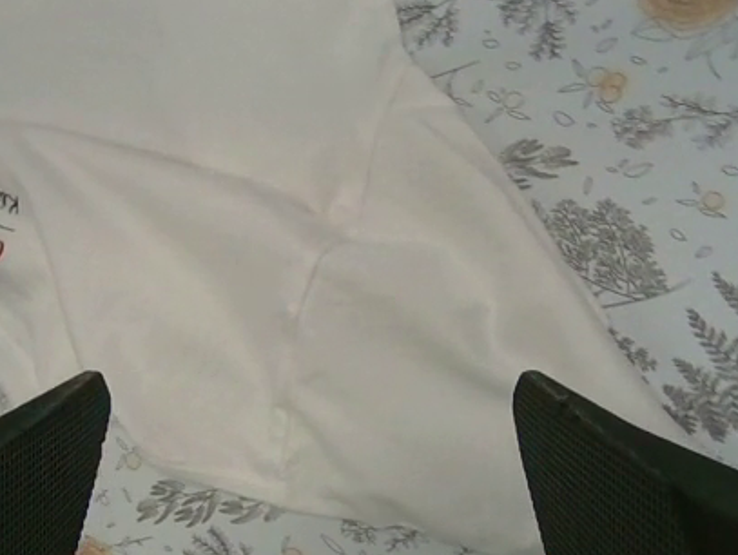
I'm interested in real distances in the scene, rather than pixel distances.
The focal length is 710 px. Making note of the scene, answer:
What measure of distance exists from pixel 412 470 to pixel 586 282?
11.4 cm

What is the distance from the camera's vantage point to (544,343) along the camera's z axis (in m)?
0.316

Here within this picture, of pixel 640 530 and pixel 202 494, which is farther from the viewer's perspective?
pixel 202 494

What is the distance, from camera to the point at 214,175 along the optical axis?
1.196ft

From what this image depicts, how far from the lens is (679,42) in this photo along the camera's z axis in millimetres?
313

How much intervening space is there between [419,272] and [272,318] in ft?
0.249

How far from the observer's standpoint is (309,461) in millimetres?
340

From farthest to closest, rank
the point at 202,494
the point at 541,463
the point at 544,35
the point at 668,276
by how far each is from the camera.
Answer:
the point at 202,494, the point at 544,35, the point at 668,276, the point at 541,463

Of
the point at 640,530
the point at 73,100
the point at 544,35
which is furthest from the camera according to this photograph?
the point at 73,100

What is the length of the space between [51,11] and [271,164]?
0.171 meters

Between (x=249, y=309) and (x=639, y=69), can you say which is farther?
(x=249, y=309)

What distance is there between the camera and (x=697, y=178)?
30.6 centimetres

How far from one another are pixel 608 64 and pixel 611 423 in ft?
0.802

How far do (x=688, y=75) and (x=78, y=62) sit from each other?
0.311m

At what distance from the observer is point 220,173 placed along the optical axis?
36.4cm

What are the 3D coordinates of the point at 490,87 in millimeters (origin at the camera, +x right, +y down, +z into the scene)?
(55, -86, 331)

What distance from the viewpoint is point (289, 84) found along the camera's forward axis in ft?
1.173

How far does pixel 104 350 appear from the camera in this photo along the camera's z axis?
0.373 meters

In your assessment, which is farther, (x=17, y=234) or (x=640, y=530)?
(x=17, y=234)

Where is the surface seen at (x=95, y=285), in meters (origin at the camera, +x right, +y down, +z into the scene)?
(-0.149, 0.004, 0.378)

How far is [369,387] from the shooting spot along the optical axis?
0.335 metres

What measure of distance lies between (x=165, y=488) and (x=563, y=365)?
8.10 inches

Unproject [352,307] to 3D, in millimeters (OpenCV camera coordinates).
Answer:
(-8, 14, 340)
